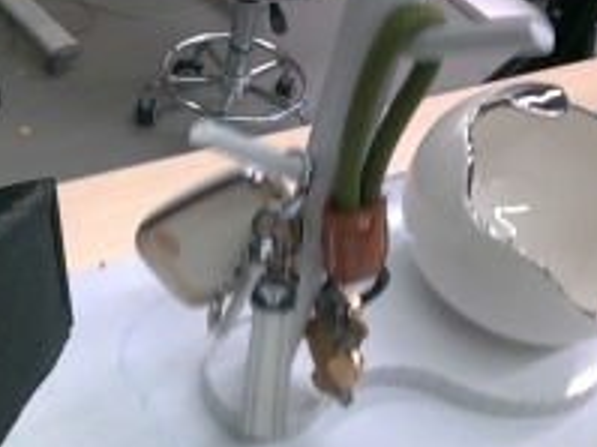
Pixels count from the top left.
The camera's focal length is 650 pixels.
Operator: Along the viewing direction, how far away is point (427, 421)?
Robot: about 31.5 centimeters
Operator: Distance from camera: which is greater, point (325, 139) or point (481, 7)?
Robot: point (481, 7)
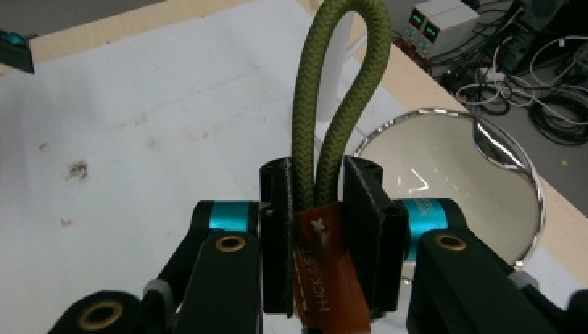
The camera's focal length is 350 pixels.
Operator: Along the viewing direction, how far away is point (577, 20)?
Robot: about 127.0 centimeters
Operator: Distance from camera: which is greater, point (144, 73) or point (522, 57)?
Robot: point (522, 57)
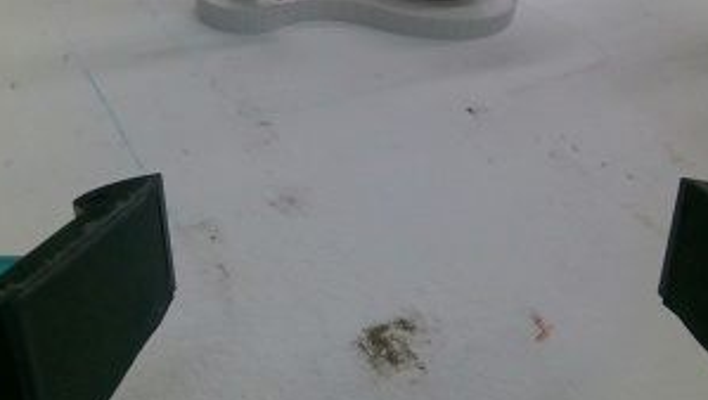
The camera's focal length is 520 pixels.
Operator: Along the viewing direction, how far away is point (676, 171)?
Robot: about 26.8 centimeters
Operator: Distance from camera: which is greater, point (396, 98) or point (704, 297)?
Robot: point (396, 98)
